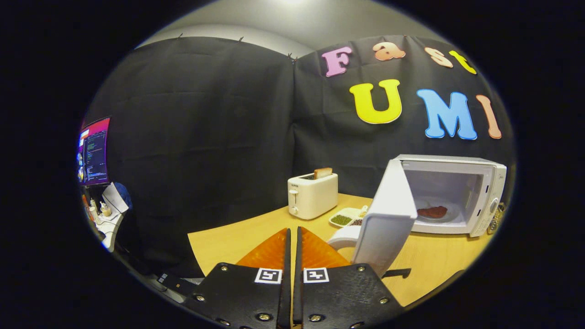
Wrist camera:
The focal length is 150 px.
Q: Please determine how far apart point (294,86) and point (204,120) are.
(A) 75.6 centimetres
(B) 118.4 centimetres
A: (A)
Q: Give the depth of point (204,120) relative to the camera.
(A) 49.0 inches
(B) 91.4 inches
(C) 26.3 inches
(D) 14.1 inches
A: (C)
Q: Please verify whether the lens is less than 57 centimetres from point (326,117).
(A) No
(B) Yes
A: (A)
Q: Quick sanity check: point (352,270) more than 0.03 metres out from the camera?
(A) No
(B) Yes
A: (B)
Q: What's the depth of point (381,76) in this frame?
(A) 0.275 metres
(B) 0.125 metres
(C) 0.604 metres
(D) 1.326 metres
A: (C)
